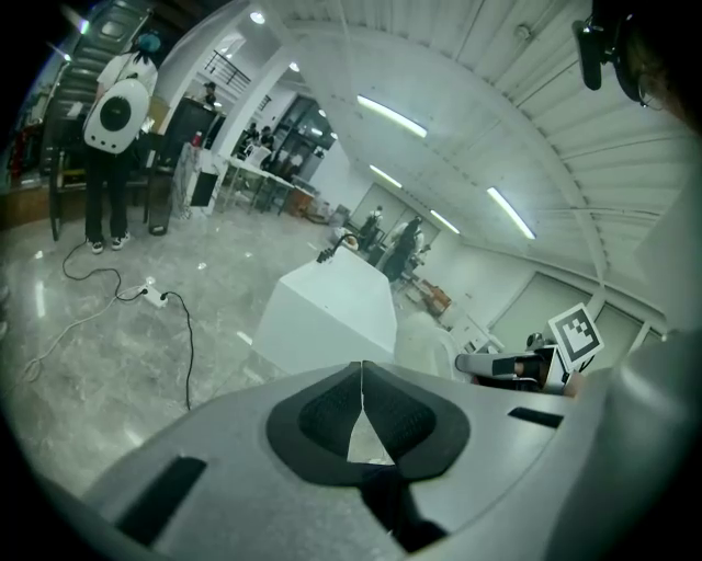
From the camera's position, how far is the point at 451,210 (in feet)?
14.767

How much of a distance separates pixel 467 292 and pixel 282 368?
16.367 ft

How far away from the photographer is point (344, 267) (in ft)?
4.821

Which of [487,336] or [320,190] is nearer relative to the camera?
[487,336]

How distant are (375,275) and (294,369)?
1325 millimetres

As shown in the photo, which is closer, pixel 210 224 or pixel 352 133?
pixel 210 224

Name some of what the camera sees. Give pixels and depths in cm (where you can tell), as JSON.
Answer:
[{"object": "bathtub", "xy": [328, 311], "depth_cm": 76.8}, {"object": "person", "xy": [115, 132]}]

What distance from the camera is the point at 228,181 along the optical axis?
234.8cm

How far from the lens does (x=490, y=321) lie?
121.12 inches

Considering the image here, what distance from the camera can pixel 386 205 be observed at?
631.5 cm

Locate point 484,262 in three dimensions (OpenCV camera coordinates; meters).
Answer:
(3.873, -0.565, 4.248)

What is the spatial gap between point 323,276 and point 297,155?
785.3 centimetres

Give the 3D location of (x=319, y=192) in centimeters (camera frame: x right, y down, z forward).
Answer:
(-149.2, -374.4, 640.7)

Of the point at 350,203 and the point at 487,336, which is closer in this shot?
the point at 487,336

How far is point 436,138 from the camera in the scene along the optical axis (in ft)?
7.010

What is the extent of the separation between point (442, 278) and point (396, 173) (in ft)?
13.220

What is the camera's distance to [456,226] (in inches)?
203.11

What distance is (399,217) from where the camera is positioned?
20.857 feet
